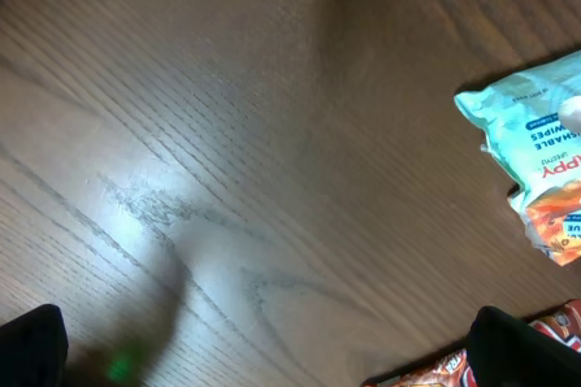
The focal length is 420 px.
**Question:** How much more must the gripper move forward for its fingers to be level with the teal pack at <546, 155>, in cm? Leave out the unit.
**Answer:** 15.5

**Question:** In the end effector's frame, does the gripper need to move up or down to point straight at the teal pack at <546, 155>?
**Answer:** down

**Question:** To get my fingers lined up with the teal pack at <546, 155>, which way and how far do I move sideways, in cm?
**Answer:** right 16.3

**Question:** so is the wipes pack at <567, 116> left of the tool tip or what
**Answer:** No

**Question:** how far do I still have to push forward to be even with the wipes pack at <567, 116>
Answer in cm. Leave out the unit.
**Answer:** 16.4

